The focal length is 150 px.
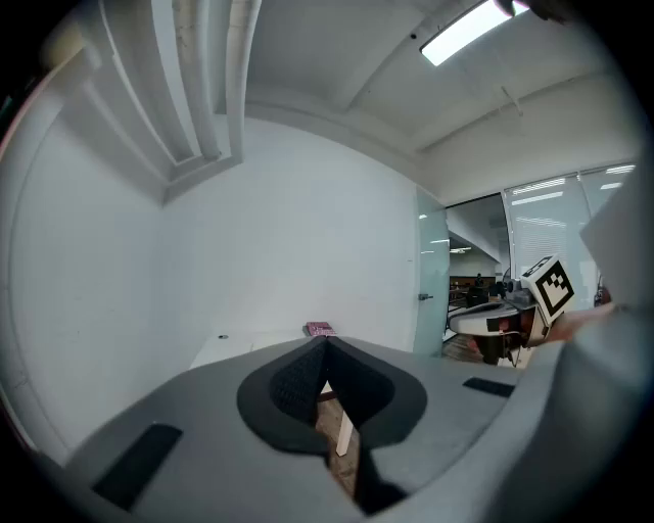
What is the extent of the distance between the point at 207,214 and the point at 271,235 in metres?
0.478

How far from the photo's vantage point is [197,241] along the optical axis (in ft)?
2.806

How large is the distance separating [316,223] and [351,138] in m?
1.352

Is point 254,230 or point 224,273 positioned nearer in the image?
point 224,273

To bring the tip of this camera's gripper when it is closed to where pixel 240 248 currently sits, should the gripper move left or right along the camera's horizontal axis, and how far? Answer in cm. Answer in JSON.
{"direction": "left", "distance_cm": 60.7}

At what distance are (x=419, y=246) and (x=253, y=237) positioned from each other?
6.012 feet

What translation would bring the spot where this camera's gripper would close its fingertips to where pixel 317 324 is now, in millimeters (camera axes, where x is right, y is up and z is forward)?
(-85, -423, 1007)

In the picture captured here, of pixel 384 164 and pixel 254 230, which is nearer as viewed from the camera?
pixel 254 230

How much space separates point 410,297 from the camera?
5.603 feet

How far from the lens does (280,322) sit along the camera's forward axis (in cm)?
107.8

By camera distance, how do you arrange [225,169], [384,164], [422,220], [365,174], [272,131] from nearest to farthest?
[225,169] → [272,131] → [365,174] → [384,164] → [422,220]

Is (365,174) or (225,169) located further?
(365,174)

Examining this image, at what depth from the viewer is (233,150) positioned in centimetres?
85.5

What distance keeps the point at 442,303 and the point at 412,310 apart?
719 mm

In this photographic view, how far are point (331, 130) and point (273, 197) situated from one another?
1229 mm

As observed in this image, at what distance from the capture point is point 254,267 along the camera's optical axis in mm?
1021

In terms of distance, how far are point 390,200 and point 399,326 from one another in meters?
1.450

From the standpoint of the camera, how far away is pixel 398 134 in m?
2.022

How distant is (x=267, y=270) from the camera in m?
1.056

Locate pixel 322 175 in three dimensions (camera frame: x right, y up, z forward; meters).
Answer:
(-0.045, 0.768, 1.264)

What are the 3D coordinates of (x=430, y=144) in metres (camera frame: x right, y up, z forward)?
(1.933, 2.199, 2.156)

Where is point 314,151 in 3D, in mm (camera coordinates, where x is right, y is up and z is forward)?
(-122, 1009, 1238)

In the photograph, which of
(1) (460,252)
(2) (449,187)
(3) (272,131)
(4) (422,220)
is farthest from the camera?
(1) (460,252)

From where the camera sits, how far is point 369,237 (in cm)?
145.8

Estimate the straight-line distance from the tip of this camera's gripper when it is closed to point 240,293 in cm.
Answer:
106.8

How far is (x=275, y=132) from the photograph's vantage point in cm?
108.5

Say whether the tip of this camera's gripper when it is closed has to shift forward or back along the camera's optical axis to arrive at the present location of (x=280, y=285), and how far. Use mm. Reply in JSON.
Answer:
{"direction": "forward", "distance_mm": 984}
